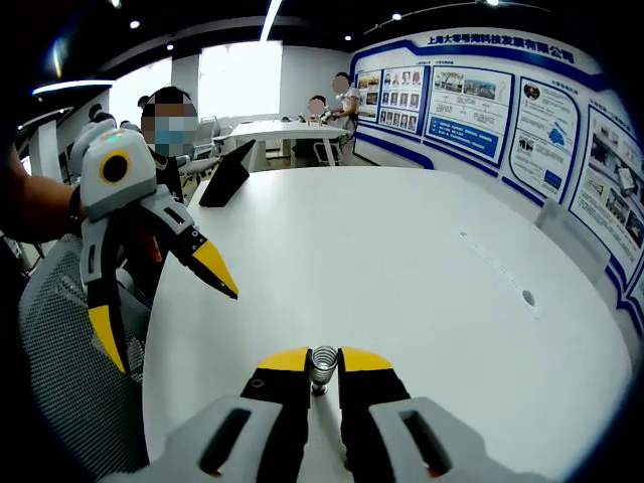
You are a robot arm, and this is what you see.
Question: For this image, is the camera closer to the spot at (401, 134) or not, when compared with the spot at (484, 227)? Answer yes or no.
Answer: No

Question: Which object has the greater depth, the spot at (419, 156) or the spot at (475, 250)?
Answer: The spot at (419, 156)

Question: What is the depth value of the spot at (298, 229) (inches)?
Answer: Roughly 14.8 inches

Question: Relative to the camera, is the spot at (230, 239) nearer than the spot at (461, 203)? Answer yes or no.
Answer: Yes

